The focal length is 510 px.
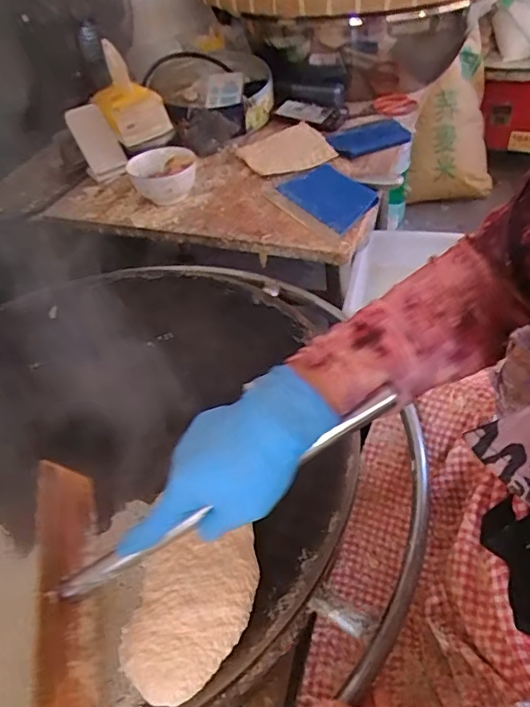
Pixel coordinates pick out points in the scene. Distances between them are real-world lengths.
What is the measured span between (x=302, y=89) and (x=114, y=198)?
477 mm

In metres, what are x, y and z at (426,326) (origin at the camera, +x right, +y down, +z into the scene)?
(0.110, -0.018, 0.345)

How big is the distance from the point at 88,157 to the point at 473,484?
1073 millimetres

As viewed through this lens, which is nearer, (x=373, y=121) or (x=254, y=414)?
(x=254, y=414)

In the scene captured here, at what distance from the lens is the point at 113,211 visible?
969 millimetres

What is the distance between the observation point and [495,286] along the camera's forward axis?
344mm

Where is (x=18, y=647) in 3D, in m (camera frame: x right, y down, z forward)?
(-0.197, 0.236, 0.401)

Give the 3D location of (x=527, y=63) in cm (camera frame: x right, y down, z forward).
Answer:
(84.7, -92.2, 167.8)

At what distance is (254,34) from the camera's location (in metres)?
1.136

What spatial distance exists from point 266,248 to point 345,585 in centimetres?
50.5

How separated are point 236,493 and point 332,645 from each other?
0.907 feet

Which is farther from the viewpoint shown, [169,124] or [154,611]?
[169,124]

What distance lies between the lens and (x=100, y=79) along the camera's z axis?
126.7 centimetres

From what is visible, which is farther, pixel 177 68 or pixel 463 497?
pixel 177 68

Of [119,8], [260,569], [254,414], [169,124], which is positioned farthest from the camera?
[119,8]

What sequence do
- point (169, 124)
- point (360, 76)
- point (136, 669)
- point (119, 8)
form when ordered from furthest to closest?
point (119, 8) > point (360, 76) > point (169, 124) > point (136, 669)

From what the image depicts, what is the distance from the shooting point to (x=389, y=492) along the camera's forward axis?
0.616m

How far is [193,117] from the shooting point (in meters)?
1.025

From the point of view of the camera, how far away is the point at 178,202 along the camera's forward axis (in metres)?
0.929

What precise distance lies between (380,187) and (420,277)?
0.574m

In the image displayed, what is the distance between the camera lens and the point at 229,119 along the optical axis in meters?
1.066

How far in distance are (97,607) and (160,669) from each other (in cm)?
8.5

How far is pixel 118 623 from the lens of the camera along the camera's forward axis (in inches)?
15.72
